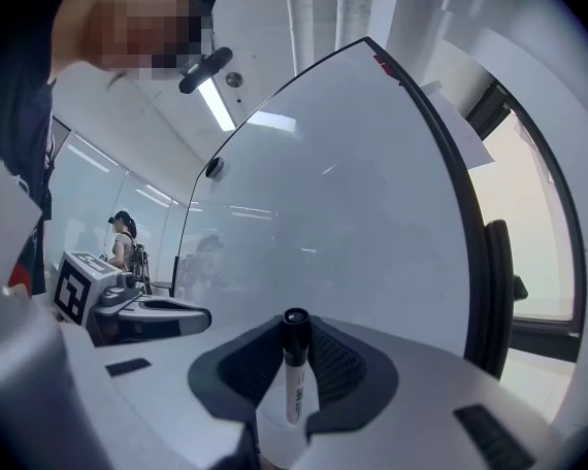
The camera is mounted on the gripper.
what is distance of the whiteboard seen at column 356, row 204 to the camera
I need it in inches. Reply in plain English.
It's 7.1 inches away.
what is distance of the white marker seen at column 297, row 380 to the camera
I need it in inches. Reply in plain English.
It's 4.0 inches away.
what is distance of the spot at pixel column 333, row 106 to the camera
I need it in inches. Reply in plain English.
It's 9.7 inches away.
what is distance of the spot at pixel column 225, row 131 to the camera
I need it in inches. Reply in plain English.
It's 69.2 inches away.
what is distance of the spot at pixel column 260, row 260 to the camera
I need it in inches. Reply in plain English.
It's 11.1 inches away.
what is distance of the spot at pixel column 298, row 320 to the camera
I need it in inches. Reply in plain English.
It's 3.8 inches away.
